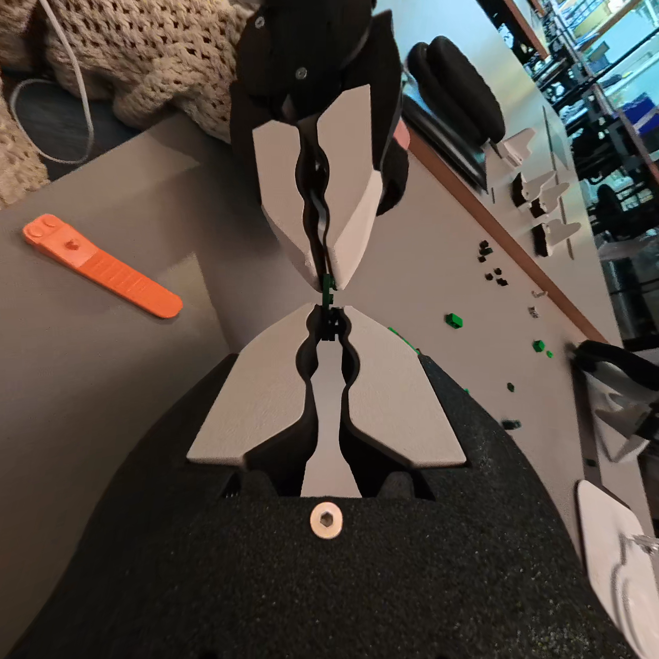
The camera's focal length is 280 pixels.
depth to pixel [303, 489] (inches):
6.5
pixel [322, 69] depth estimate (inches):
5.1
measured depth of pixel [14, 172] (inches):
6.1
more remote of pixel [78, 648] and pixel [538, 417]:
pixel [538, 417]
